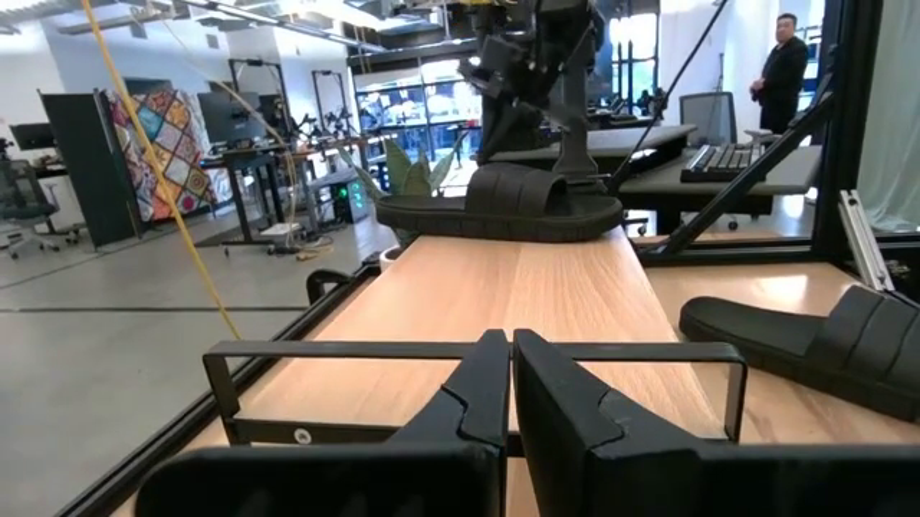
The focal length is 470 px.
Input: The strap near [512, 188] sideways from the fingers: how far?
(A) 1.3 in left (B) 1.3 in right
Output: B
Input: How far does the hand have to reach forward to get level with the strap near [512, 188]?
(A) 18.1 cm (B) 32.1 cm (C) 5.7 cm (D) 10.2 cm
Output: B
